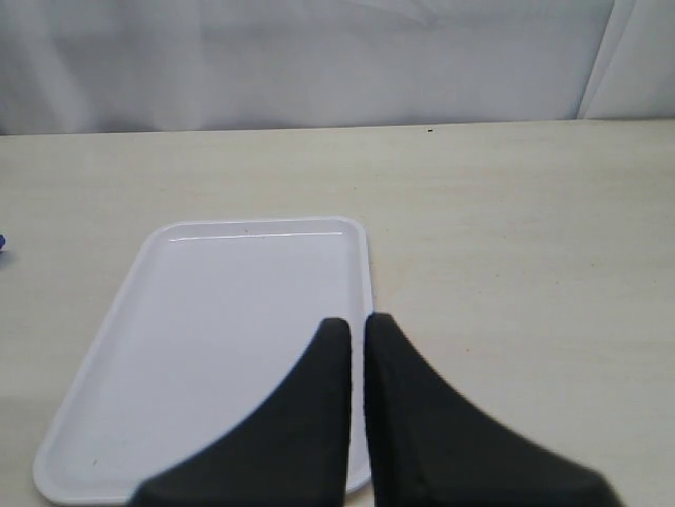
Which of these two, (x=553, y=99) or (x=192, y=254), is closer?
(x=192, y=254)

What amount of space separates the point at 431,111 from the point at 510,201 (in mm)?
197

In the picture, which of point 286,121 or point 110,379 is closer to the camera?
point 110,379

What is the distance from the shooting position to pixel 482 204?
1.594ft

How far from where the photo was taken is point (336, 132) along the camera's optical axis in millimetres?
639

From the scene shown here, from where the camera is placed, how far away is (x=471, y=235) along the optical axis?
0.445 meters

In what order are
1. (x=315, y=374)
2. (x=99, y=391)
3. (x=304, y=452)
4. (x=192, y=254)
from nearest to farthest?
(x=304, y=452), (x=315, y=374), (x=99, y=391), (x=192, y=254)

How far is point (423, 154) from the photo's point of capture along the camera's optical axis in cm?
57.9

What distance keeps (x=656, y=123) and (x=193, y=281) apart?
1.837 feet

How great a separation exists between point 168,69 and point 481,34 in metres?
0.364

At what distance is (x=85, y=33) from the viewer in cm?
60.7

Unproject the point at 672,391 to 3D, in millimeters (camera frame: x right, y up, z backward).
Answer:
(198, -93, -309)

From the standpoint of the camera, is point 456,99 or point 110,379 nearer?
point 110,379

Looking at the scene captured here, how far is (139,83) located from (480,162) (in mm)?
416

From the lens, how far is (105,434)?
302mm

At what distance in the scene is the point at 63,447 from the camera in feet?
0.959

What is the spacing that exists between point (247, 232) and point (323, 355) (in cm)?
37.5

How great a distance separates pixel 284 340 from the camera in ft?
1.166

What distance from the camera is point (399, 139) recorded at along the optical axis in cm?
61.3

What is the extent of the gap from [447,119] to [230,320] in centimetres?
40.1

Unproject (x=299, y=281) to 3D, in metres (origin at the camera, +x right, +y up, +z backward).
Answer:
(-0.029, -0.037, -0.407)

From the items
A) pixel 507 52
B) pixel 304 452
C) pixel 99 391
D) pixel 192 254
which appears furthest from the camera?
pixel 507 52

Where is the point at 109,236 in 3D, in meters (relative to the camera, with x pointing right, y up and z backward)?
(-0.206, -0.002, -0.474)
